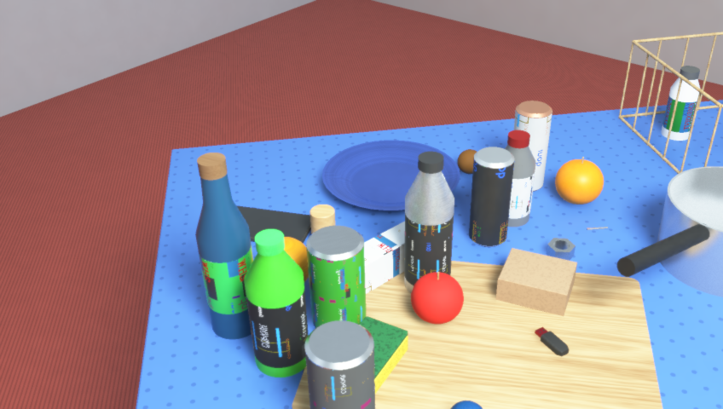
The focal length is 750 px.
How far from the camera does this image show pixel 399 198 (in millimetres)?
1139

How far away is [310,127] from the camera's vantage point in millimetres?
2865

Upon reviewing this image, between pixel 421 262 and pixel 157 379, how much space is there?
0.338 m

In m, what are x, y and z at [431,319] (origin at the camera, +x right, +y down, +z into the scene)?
(0.083, 0.135, 0.879)

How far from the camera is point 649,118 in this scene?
1355 millimetres

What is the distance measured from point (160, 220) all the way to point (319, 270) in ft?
5.329

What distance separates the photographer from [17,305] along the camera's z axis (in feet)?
6.626

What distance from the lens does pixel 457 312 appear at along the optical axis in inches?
34.76

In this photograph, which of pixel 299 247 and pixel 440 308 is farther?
pixel 299 247

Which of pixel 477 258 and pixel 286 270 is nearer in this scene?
pixel 286 270

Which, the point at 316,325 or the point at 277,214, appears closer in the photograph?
the point at 316,325

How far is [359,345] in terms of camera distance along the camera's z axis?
703mm

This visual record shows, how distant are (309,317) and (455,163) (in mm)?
402

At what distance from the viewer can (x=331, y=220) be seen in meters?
1.029

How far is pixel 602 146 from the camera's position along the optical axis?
1.271m

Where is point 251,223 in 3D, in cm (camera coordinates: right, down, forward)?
(-16.1, 2.8, 108.5)

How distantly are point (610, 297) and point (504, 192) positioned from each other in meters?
0.188
